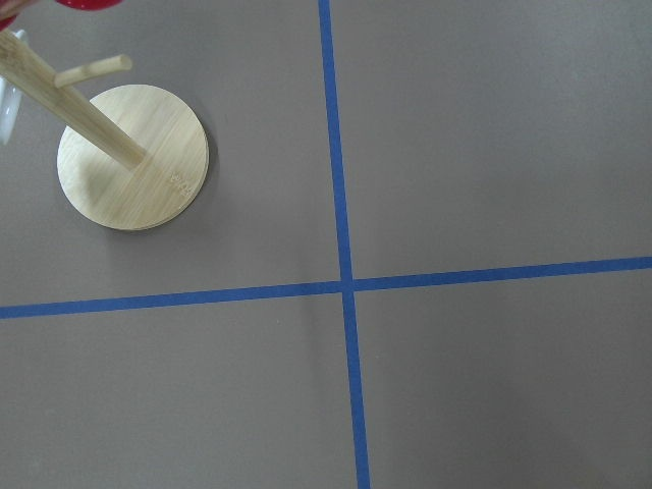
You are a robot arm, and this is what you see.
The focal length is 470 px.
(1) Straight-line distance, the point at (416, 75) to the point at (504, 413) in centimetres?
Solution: 29.5 cm.
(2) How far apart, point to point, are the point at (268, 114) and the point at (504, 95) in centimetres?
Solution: 20.8 cm.
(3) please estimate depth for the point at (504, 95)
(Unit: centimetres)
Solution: 41.6 cm.
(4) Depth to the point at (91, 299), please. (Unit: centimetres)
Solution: 39.8 cm.
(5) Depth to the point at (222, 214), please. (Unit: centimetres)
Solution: 40.6 cm.
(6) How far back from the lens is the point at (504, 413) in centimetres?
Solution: 38.2 cm.
